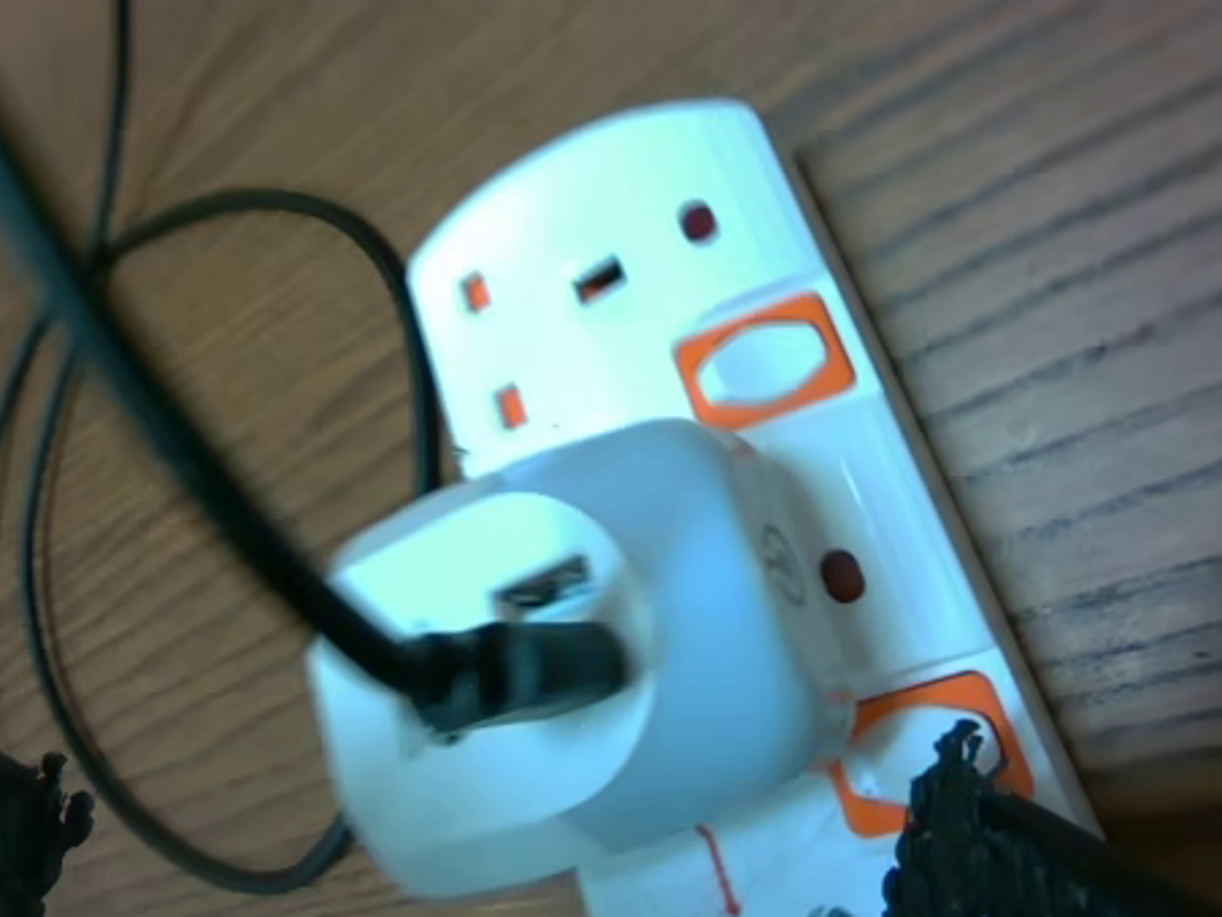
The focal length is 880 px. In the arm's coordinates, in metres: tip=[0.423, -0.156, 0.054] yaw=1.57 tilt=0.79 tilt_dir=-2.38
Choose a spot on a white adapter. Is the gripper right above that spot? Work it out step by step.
White adapter: at (725, 637)
Spot straight below the gripper: (509, 796)
Error right in the image ≈ 0.024 m
Error up in the image ≈ 0.019 m
Image right, in the arm's axes = (cos(yaw), sin(yaw)) = (cos(1.57), sin(1.57)) = (0.001, 1.000)
Image up, in the arm's axes = (-sin(yaw), cos(yaw)) = (-1.000, 0.001)
Move = error right * image right + error up * image up = 0.024 * (0.001, 1.000) + 0.019 * (-1.000, 0.001) = (-0.019, 0.024) m
New position = tip + move = (0.423, -0.156) + (-0.019, 0.024) = (0.404, -0.132) m
Length of the move = sqrt((-0.019)^2 + 0.024^2) = 0.031 m
Lined up (within 0.02 m)? 0.031 >= 0.02, so no
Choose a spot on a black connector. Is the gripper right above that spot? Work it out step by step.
Black connector: at (523, 664)
Spot straight below the gripper: (509, 796)
Error right in the image ≈ 0.013 m
Error up in the image ≈ 0.017 m
Image right, in the arm's axes = (cos(yaw), sin(yaw)) = (cos(1.57), sin(1.57)) = (0.001, 1.000)
Image up, in the arm's axes = (-sin(yaw), cos(yaw)) = (-1.000, 0.001)
Move = error right * image right + error up * image up = 0.013 * (0.001, 1.000) + 0.017 * (-1.000, 0.001) = (-0.017, 0.013) m
New position = tip + move = (0.423, -0.156) + (-0.017, 0.013) = (0.406, -0.143) m
Length of the move = sqrt((-0.017)^2 + 0.013^2) = 0.021 m
Lined up (within 0.02 m)? 0.021 >= 0.02, so no
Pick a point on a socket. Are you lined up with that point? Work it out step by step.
Socket: at (712, 247)
Spot straight below the gripper: (509, 796)
Error right in the image ≈ 0.012 m
Error up in the image ≈ 0.073 m
Image right, in the arm's axes = (cos(yaw), sin(yaw)) = (cos(1.57), sin(1.57)) = (0.001, 1.000)
Image up, in the arm's axes = (-sin(yaw), cos(yaw)) = (-1.000, 0.001)
Move = error right * image right + error up * image up = 0.012 * (0.001, 1.000) + 0.073 * (-1.000, 0.001) = (-0.073, 0.012) m
New position = tip + move = (0.423, -0.156) + (-0.073, 0.012) = (0.350, -0.144) m
Length of the move = sqrt((-0.073)^2 + 0.012^2) = 0.074 m
Lined up (within 0.02 m)? 0.074 >= 0.02, so no
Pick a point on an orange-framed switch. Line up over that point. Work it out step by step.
Orange-framed switch: at (766, 366)
Spot straight below the gripper: (509, 796)
Error right in the image ≈ 0.019 m
Error up in the image ≈ 0.054 m
Image right, in the arm's axes = (cos(yaw), sin(yaw)) = (cos(1.57), sin(1.57)) = (0.001, 1.000)
Image up, in the arm's axes = (-sin(yaw), cos(yaw)) = (-1.000, 0.001)
Move = error right * image right + error up * image up = 0.019 * (0.001, 1.000) + 0.054 * (-1.000, 0.001) = (-0.054, 0.019) m
New position = tip + move = (0.423, -0.156) + (-0.054, 0.019) = (0.369, -0.137) m
Length of the move = sqrt((-0.054)^2 + 0.019^2) = 0.057 m
Lined up before the move (within 0.02 m)? 0.057 >= 0.02, so no
